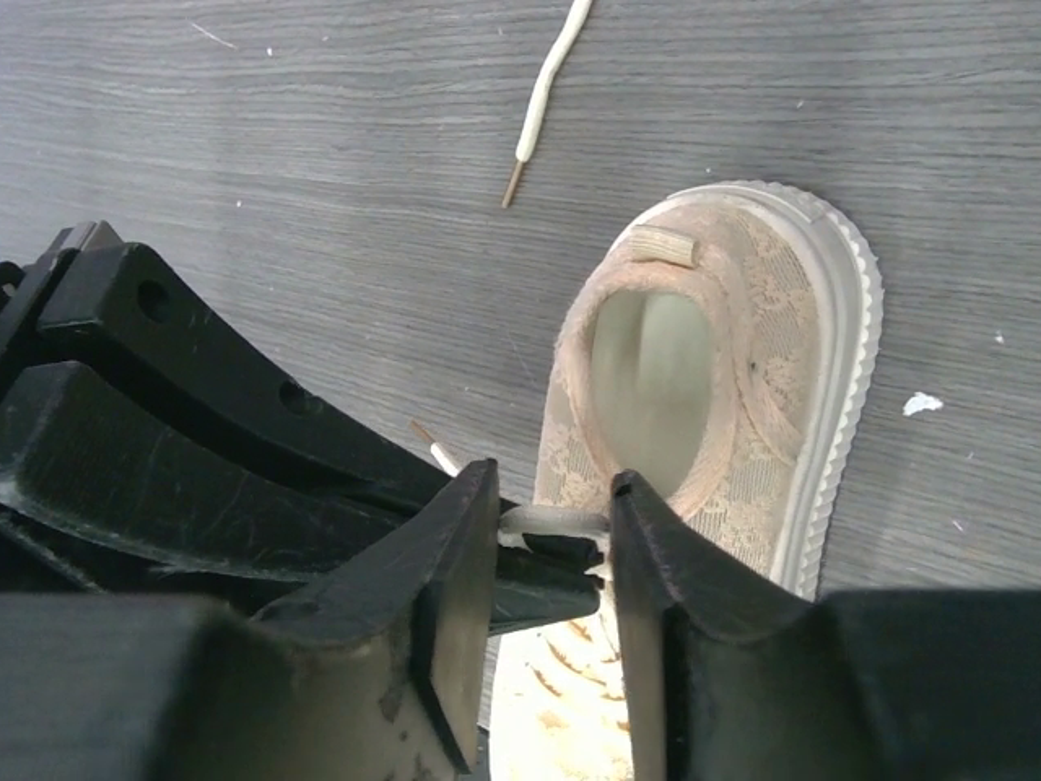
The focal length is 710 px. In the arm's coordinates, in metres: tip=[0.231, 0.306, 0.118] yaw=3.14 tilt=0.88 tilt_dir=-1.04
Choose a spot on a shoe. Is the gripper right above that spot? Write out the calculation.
Shoe: at (714, 349)
Spot straight below the gripper: (625, 453)
Error right in the image ~ 0.026 m
Error up in the image ~ 0.028 m
Image right, in the arm's axes = (cos(yaw), sin(yaw)) = (cos(3.14), sin(3.14)) = (-1.000, 0.002)
Image up, in the arm's axes = (-sin(yaw), cos(yaw)) = (-0.002, -1.000)
Move = error right * image right + error up * image up = 0.026 * (-1.000, 0.002) + 0.028 * (-0.002, -1.000) = (-0.026, -0.028) m
Goal = tip + move = (0.231, 0.306) + (-0.026, -0.028) = (0.205, 0.278) m
Distance to move = sqrt((-0.026)**2 + (-0.028)**2) = 0.038 m
Lined up (within 0.02 m)? 0.038 >= 0.02, so no
